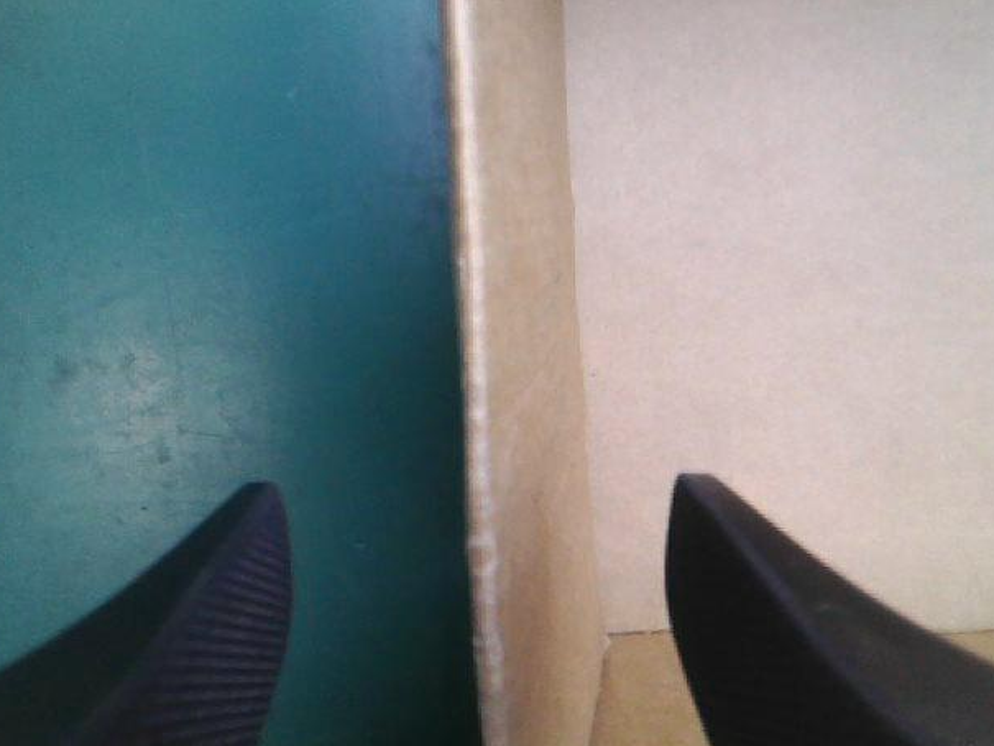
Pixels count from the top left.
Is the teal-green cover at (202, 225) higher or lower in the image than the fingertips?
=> higher
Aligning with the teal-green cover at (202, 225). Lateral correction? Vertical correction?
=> left 7 cm / up 2 cm
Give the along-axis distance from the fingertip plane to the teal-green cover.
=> approx. 10 cm
